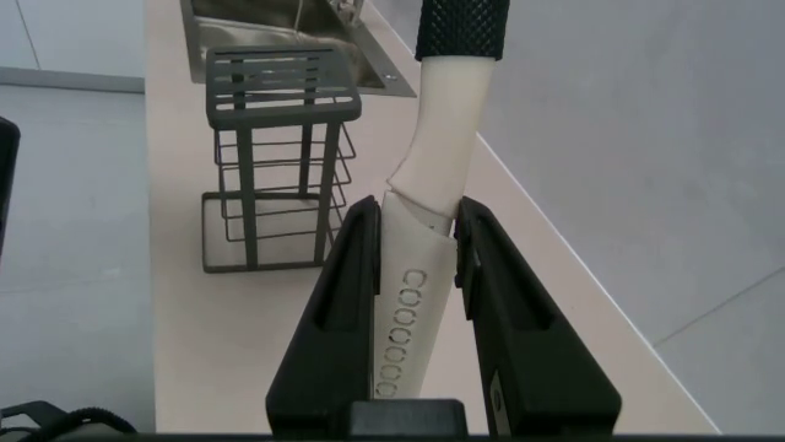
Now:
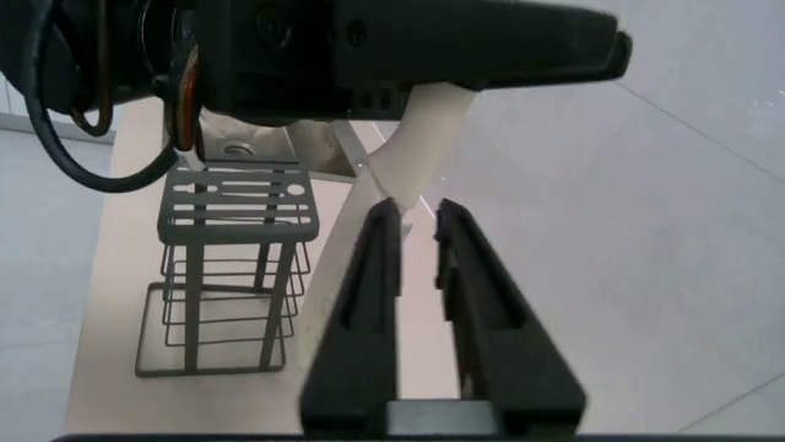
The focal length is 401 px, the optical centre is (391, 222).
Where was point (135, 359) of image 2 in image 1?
[201, 258]
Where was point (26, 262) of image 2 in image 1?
[87, 213]
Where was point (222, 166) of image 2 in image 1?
[257, 57]
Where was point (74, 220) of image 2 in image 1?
[121, 172]
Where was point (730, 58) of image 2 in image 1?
out of view
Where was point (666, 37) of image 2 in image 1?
out of view
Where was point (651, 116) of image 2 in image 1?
out of view
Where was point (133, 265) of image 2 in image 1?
[184, 181]
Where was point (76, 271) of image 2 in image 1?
[132, 218]
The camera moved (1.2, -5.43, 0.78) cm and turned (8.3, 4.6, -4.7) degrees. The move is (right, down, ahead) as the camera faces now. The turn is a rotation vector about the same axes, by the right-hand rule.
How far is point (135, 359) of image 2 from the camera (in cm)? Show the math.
In image 1: (201, 258)
Lens distortion: small
With the camera's turn undone = (201, 258) rotated by (-8.3, -4.6, 4.7) degrees = (150, 302)
Shift in y = 302 - 359 = -57 px
Pixels from centre = 302 - 222 = 80 px
Depth = (focal length * move down - pixels from centre * move ahead) / shift = (401 * (-5.43) - 80 * 0.78) / (-57) = (-2177.43 - 62.4) / (-57) = -2239.83 / (-57) = 39.3 cm
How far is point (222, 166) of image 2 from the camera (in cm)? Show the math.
In image 1: (257, 57)
Lens distortion: small
With the camera's turn undone = (257, 57) rotated by (-8.3, -4.6, 4.7) degrees = (239, 107)
Shift in y = 107 - 166 = -59 px
Pixels from centre = 107 - 222 = -115 px
Depth = (focal length * move down - pixels from centre * move ahead) / shift = (401 * (-5.43) - (-115) * 0.78) / (-59) = (-2177.43 - (-89.7)) / (-59) = -2087.73 / (-59) = 35.4 cm
